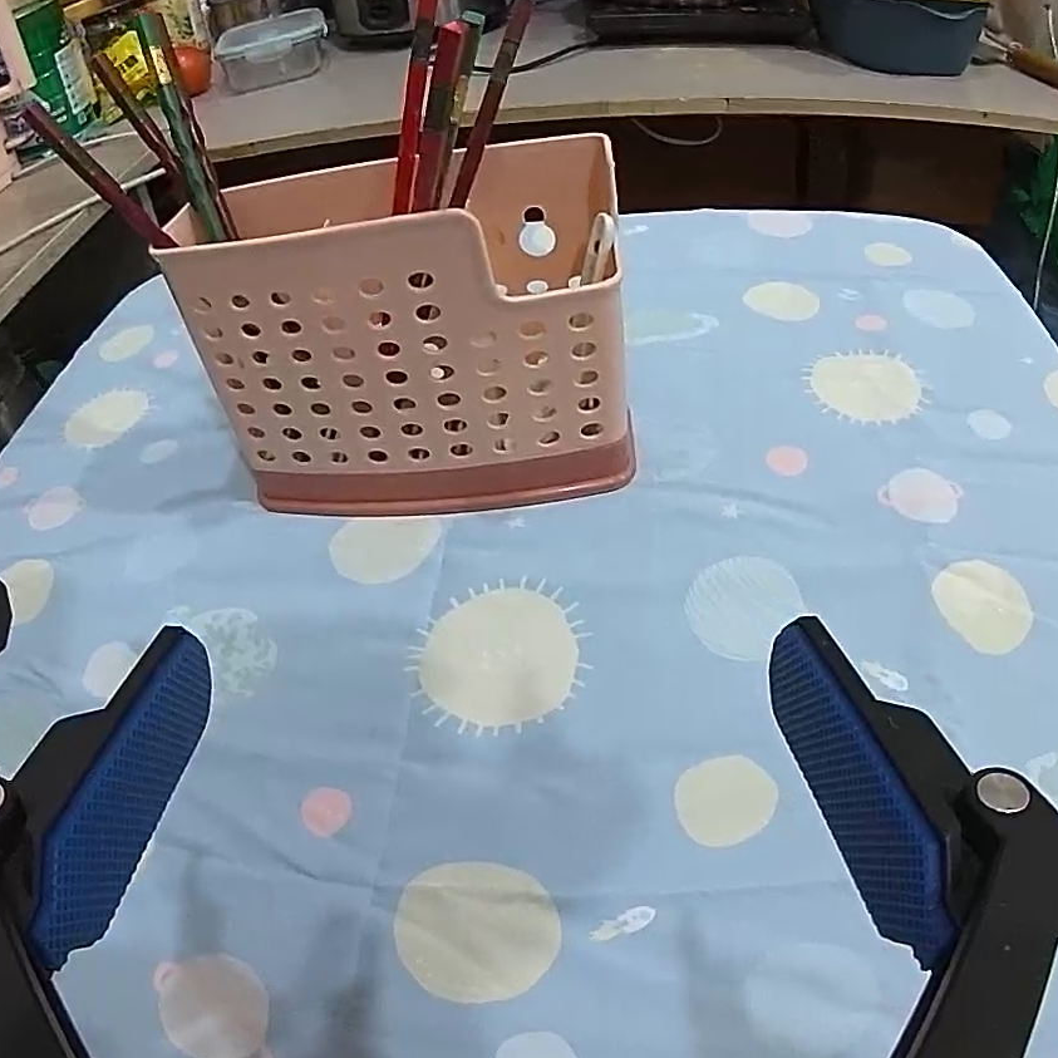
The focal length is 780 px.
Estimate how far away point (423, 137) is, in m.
0.241
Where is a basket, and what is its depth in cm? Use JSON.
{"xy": [387, 363], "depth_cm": 31.1}
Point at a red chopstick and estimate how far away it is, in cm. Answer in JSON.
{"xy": [520, 11], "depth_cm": 28.4}
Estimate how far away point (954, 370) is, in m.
0.379
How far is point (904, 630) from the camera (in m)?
0.268
